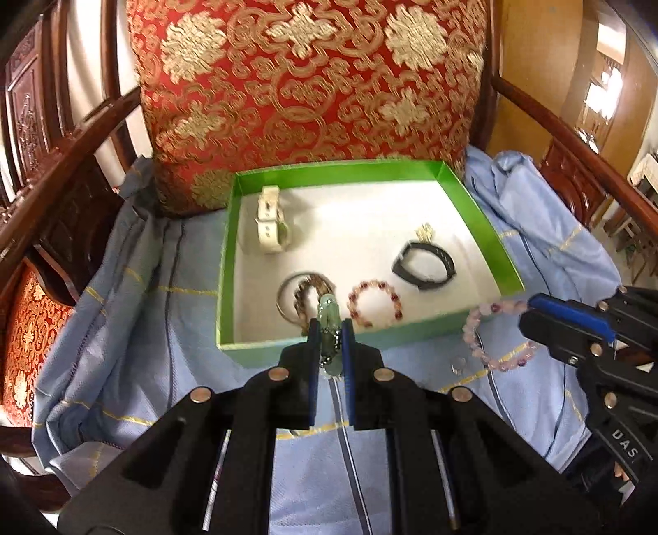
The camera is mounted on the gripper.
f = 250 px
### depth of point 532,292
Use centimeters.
25.4 centimetres

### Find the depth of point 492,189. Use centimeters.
37.1 centimetres

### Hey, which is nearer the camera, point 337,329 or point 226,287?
point 337,329

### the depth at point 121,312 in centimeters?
17.5 centimetres

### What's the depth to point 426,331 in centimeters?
20.2 centimetres

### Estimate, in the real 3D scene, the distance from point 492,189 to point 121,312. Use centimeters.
55.6 centimetres

